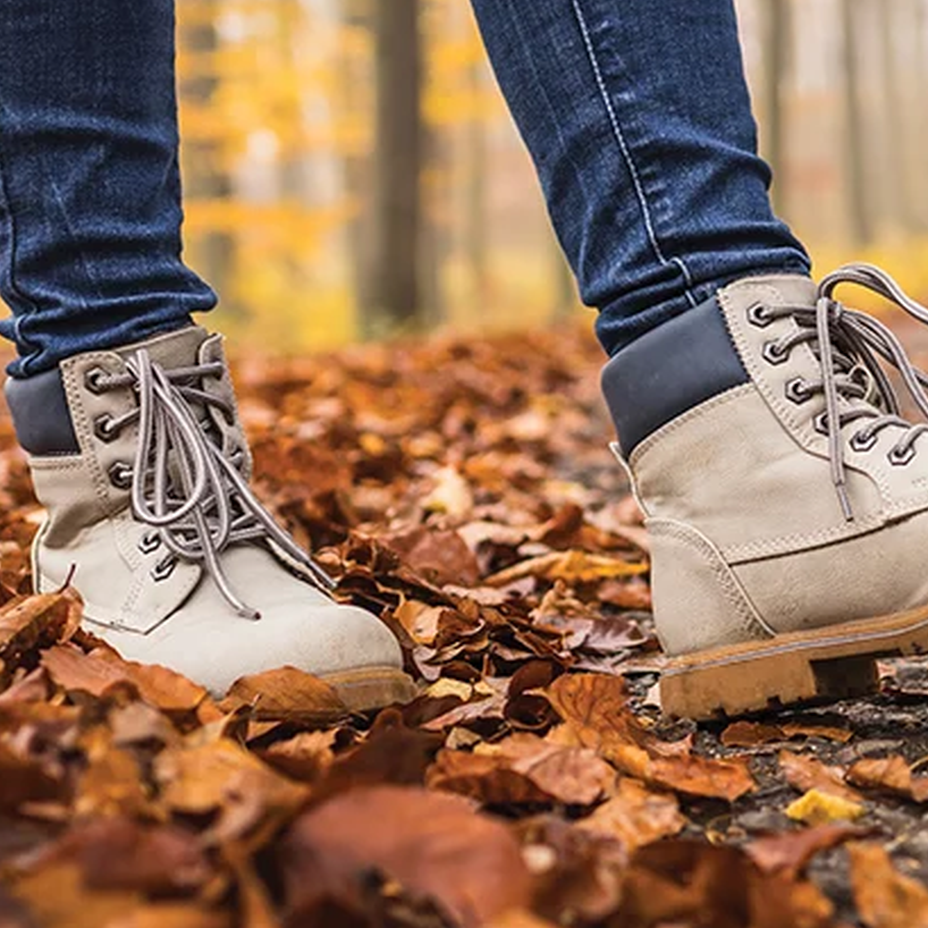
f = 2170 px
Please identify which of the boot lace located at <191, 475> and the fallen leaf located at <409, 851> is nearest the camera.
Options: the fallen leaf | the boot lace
the fallen leaf
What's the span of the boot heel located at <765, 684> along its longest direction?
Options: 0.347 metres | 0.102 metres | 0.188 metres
0.102 metres
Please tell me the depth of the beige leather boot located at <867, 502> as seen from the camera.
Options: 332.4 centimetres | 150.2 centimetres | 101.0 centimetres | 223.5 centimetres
101.0 centimetres
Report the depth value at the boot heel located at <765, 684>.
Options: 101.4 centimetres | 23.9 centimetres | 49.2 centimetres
101.4 centimetres
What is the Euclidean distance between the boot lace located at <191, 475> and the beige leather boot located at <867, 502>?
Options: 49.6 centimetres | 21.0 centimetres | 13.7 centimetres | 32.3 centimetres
32.3 centimetres
